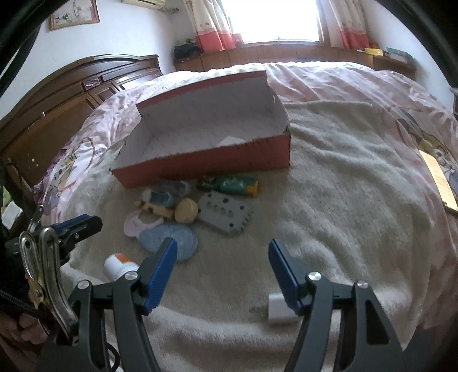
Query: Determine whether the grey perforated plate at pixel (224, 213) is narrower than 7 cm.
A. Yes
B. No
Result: A. Yes
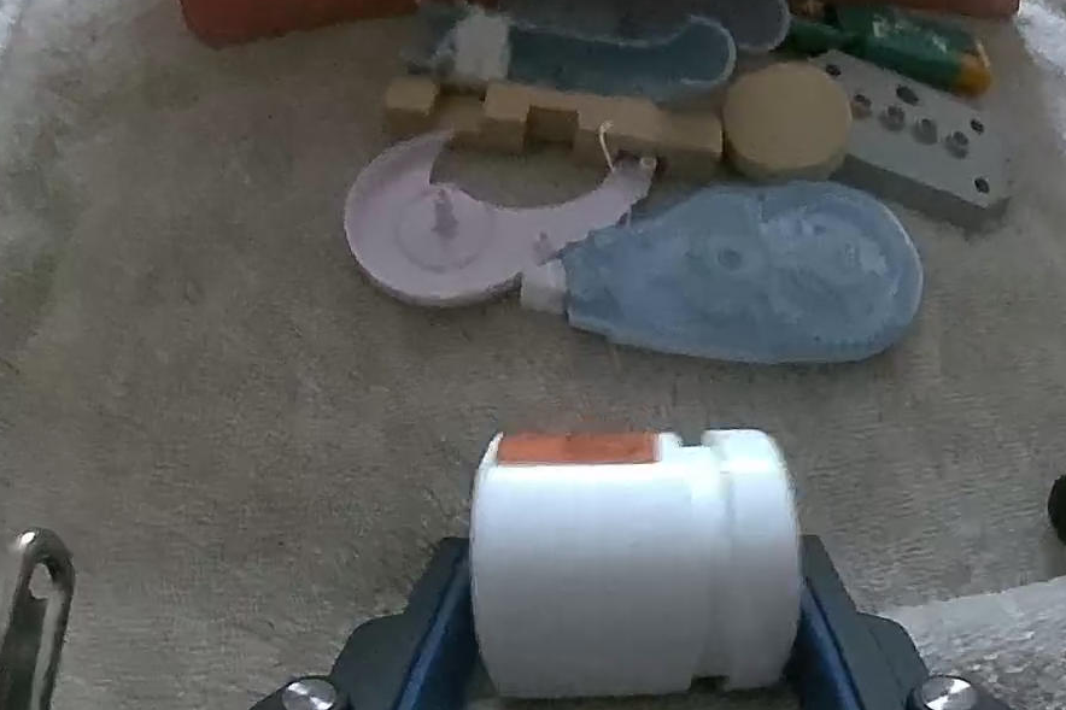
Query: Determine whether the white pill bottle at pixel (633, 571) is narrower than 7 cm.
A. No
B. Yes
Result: B. Yes
